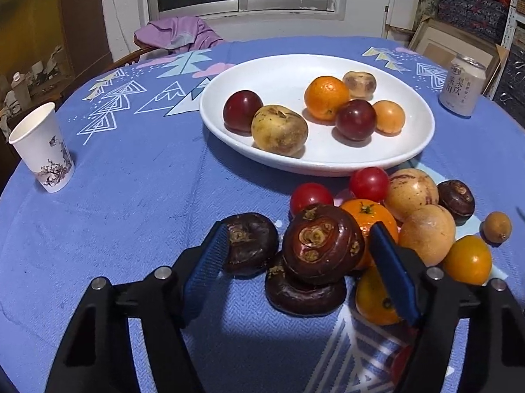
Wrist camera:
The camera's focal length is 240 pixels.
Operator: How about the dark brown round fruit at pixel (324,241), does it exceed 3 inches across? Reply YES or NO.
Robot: NO
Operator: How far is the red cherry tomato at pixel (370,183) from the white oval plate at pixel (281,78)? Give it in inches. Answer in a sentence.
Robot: The straight-line distance between the red cherry tomato at pixel (370,183) and the white oval plate at pixel (281,78) is 9.2 inches.
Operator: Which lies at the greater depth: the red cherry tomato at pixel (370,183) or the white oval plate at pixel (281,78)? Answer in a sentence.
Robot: In terms of distance to the camera, between the red cherry tomato at pixel (370,183) and the white oval plate at pixel (281,78) the larger belongs to the white oval plate.
